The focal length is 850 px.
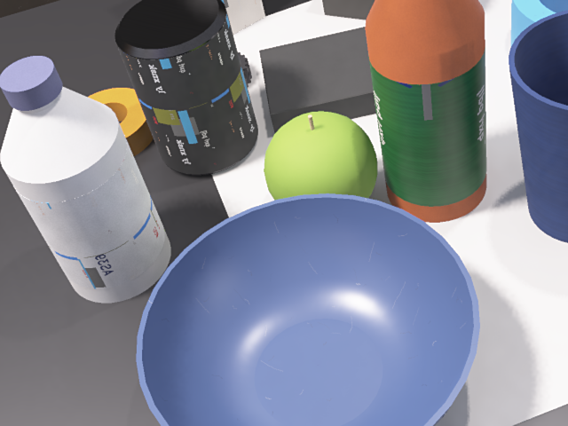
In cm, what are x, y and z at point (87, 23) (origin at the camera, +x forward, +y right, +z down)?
(76.6, -17.7, -17.1)

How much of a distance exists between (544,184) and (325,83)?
19.5cm

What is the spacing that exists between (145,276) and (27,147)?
0.118 m

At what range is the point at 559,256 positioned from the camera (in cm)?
49.8

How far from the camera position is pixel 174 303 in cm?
47.3

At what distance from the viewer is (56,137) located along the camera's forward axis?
1.491 ft

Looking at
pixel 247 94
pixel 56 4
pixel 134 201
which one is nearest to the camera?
pixel 134 201

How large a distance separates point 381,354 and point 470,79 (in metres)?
0.158

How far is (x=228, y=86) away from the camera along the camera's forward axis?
1.829 feet

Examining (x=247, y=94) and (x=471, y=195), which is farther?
(x=247, y=94)

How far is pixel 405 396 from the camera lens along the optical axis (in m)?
0.445

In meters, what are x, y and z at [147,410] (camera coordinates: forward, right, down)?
(0.478, -0.077, 0.111)

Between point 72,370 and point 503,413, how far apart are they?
0.817 feet

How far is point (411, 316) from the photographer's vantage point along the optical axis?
1.547 ft

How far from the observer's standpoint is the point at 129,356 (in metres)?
0.506

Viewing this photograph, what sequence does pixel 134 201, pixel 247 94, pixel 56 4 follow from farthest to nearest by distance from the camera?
pixel 56 4 → pixel 247 94 → pixel 134 201

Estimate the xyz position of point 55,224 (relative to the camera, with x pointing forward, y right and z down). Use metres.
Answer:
(0.485, -0.130, 0.007)

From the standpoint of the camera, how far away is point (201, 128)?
56.5 centimetres

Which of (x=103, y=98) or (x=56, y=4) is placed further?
(x=56, y=4)

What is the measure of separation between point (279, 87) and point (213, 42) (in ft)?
0.323

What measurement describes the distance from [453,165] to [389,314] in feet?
0.313

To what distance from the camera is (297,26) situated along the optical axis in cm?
70.4

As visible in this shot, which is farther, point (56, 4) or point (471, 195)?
point (56, 4)
